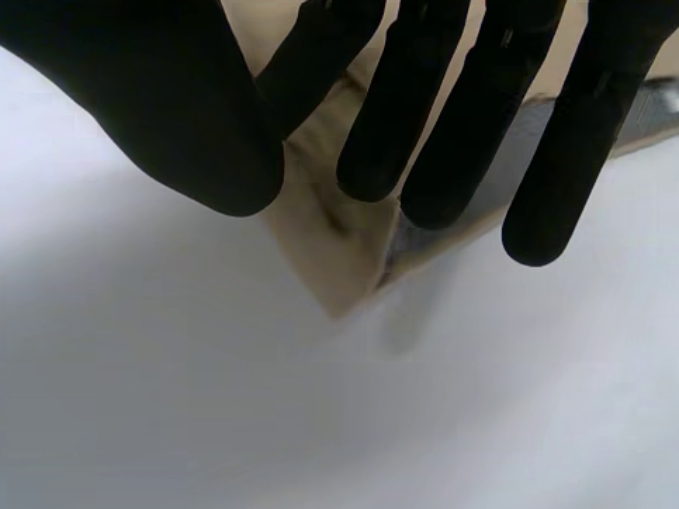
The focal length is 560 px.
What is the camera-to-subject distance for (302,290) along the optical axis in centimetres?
20.2

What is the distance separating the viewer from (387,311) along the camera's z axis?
0.695 ft

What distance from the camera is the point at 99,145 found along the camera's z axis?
0.191 m

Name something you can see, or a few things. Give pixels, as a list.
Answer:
- cloth [340, 252]

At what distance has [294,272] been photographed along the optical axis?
0.202m
